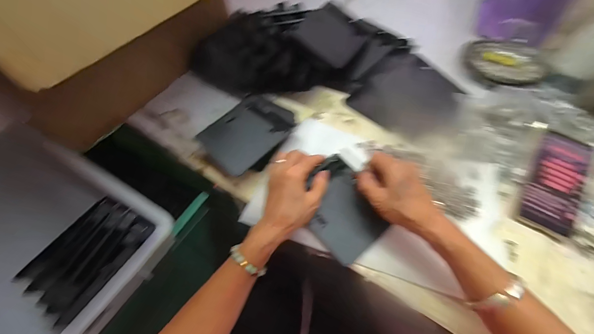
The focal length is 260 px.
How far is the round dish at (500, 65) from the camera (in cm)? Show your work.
Opposite edges: (462, 56), (548, 69)
Real size ≈ 17.6 cm
Apparent size = √((548 − 462)² + (69 − 56)²) = 87 px
Depth = focal length × real size ÷ apparent size = 260 × 17.6 ÷ 87 = 52.6 cm
